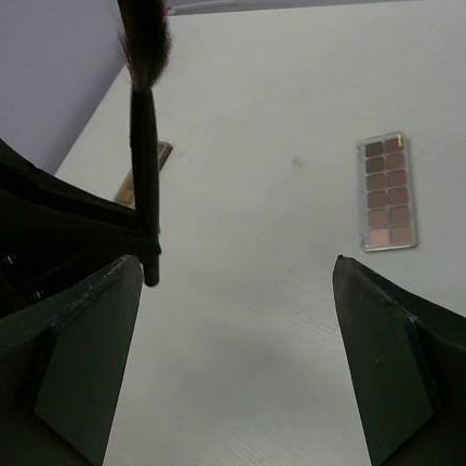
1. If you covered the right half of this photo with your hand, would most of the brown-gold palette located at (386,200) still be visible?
no
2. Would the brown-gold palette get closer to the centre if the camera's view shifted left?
no
